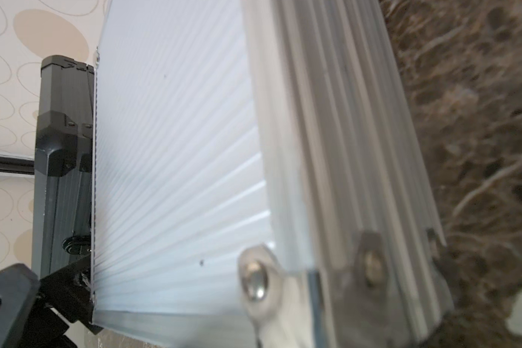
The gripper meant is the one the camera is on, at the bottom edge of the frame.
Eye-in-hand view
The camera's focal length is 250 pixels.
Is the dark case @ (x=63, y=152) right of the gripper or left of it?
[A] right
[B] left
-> [B]
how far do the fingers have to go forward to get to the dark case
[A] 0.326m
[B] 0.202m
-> [B]
